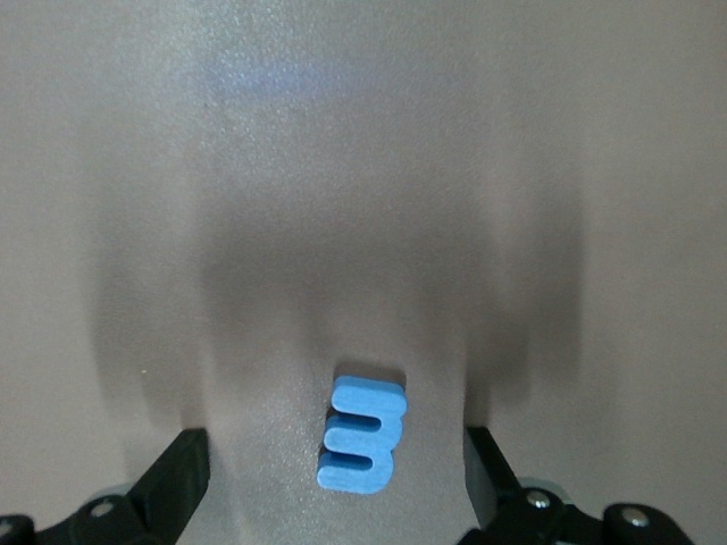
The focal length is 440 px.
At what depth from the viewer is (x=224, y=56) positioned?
0.124 meters

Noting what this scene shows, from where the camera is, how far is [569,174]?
13.4 cm

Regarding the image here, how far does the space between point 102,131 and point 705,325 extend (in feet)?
0.656

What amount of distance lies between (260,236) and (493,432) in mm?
101

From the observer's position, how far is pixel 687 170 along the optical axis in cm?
13.6

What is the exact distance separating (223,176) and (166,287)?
3.9 centimetres

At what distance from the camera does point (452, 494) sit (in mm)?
153

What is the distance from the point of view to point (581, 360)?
146mm

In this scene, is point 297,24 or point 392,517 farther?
point 392,517

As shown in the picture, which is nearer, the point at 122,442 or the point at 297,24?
the point at 297,24

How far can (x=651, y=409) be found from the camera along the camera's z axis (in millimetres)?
151

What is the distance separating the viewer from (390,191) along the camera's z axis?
133mm

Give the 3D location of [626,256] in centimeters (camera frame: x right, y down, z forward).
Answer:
(8.4, -0.6, 14.0)

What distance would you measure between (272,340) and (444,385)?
5.8cm

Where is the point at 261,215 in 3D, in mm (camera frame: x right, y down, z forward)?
(-31, -18, 132)

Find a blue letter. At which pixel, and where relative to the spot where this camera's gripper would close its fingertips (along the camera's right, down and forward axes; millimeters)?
[364,436], offset (10, -8, -25)

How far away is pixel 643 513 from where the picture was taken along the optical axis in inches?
3.72
